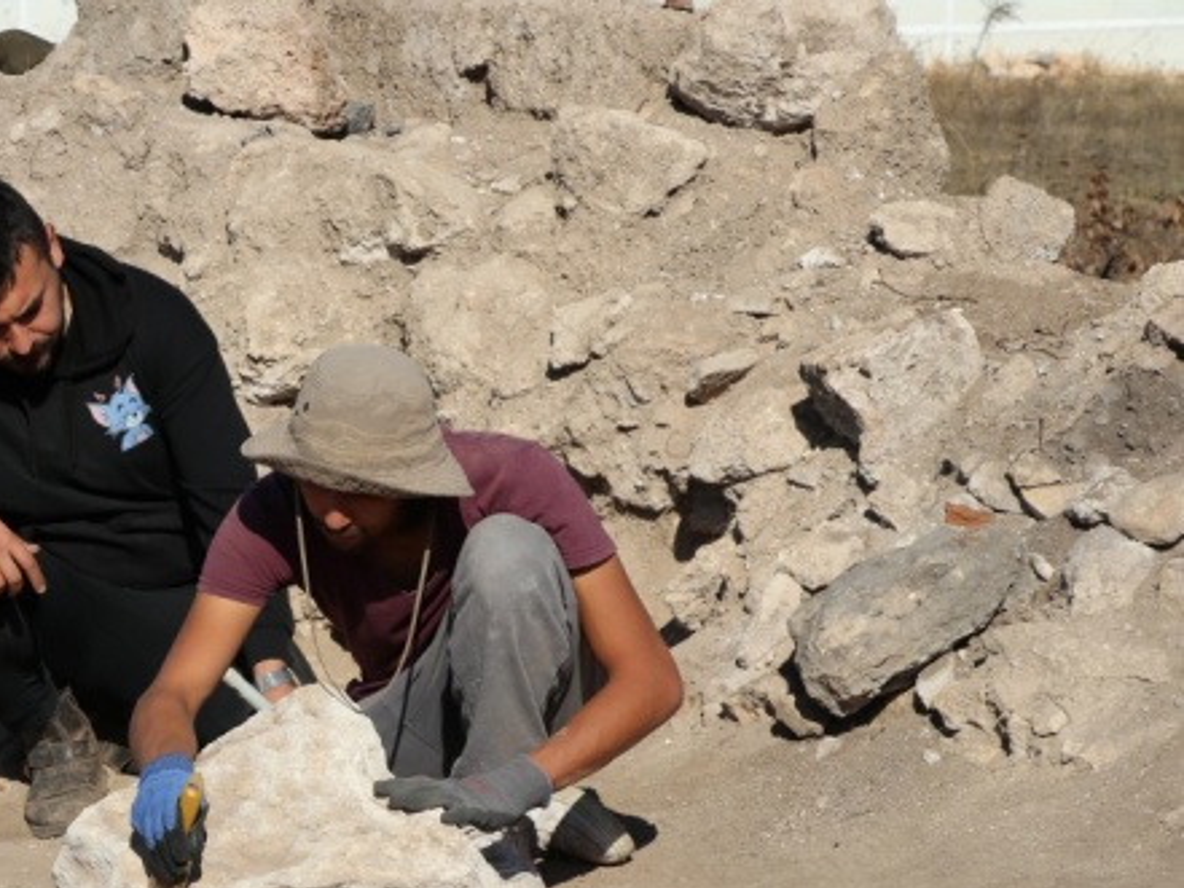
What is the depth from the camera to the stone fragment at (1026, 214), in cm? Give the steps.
Edge pixels: (977, 220), (1076, 220)
Physical size parallel to the image plane ≈ 22.9 cm
Size in the image = 1076 − 977 = 99 px
Focal length ≈ 5400 px
Distance = focal length × physical size ÷ size in the image = 5400 × 22.9 ÷ 99 = 1249.1 cm
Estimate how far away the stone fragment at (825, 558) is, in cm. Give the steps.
Edge pixels: (790, 576), (867, 520)
Physical size parallel to the image plane ≈ 19.9 cm
Size in the image = √((867 − 790)² + (576 − 520)²) = 95 px
Distance = focal length × physical size ÷ size in the image = 5400 × 19.9 ÷ 95 = 1131.2 cm
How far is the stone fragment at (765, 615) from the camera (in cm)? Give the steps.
Edge pixels: (790, 574), (746, 672)
Physical size parallel to the image plane ≈ 22.2 cm
Size in the image = √((790 − 746)² + (672 − 574)²) = 107 px
Distance = focal length × physical size ÷ size in the image = 5400 × 22.2 ÷ 107 = 1120.4 cm
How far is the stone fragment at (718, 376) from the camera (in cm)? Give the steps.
Edge pixels: (684, 396), (759, 351)
Physical size parallel to the image plane ≈ 19.7 cm
Size in the image = √((759 − 684)² + (396 − 351)²) = 87 px
Distance = focal length × physical size ÷ size in the image = 5400 × 19.7 ÷ 87 = 1222.8 cm
